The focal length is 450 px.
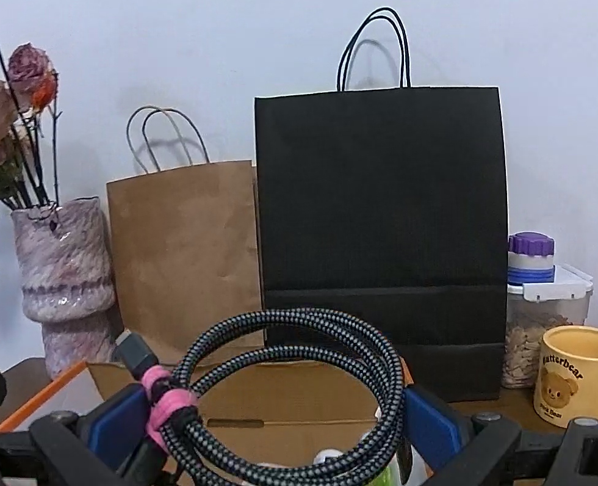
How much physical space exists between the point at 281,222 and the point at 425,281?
160mm

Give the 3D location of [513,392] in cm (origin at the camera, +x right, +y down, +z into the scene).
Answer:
(25.0, 16.7, 46.3)

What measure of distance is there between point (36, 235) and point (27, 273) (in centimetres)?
5.5

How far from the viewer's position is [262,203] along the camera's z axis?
1.551 ft

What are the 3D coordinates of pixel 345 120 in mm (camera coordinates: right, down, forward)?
(48, -126, 453)

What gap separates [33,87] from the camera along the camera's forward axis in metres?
0.41

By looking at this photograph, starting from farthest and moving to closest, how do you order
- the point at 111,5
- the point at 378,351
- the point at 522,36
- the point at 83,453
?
1. the point at 111,5
2. the point at 522,36
3. the point at 378,351
4. the point at 83,453

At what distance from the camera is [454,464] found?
7.0 centimetres

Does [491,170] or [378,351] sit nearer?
[378,351]

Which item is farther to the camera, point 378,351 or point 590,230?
point 590,230

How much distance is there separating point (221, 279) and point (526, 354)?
369 mm

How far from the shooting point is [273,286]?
480 millimetres

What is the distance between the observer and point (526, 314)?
45.1cm

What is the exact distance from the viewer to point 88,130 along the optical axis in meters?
0.61

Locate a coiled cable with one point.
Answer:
[293, 411]

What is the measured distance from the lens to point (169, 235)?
548 millimetres

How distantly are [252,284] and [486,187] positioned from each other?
285 mm

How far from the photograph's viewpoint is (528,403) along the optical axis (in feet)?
1.42
